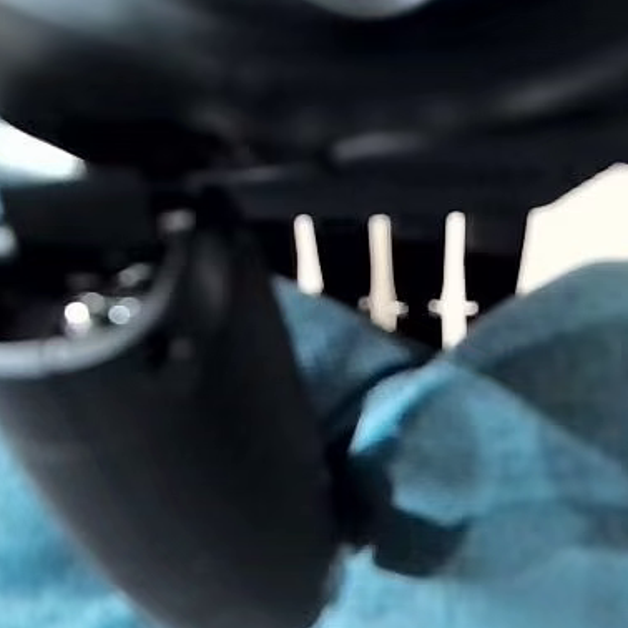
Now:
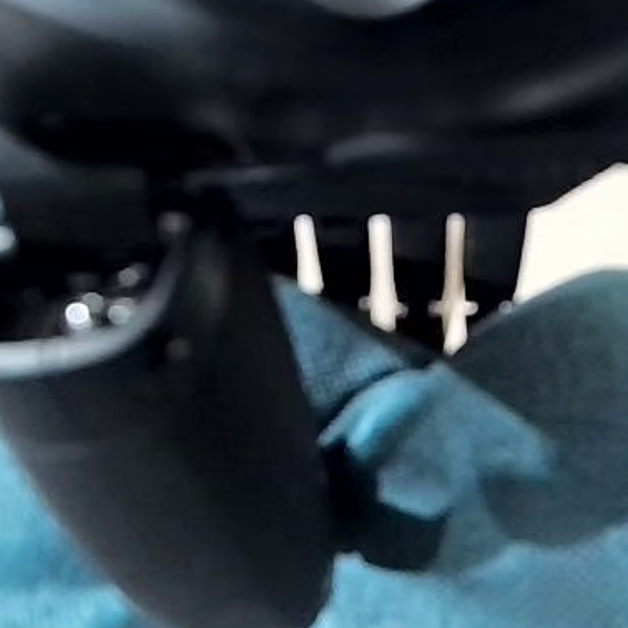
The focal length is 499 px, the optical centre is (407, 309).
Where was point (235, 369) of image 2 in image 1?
on the gripper
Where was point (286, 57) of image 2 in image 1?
on the gripper
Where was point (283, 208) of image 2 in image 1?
on the gripper
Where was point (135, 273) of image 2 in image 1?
on the gripper
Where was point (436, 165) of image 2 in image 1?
on the gripper
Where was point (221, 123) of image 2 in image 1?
on the gripper
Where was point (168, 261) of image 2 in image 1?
on the gripper
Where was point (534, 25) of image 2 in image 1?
on the gripper
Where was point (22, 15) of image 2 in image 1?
on the gripper
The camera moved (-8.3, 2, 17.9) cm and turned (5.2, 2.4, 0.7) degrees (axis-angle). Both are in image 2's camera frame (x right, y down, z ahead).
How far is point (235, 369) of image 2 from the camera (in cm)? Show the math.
Same point in image 1: it moves with the camera, so can't triangulate
Estimated depth: about 6.6 cm
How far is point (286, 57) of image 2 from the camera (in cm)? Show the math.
Same point in image 1: it moves with the camera, so can't triangulate
Estimated depth: about 5.1 cm
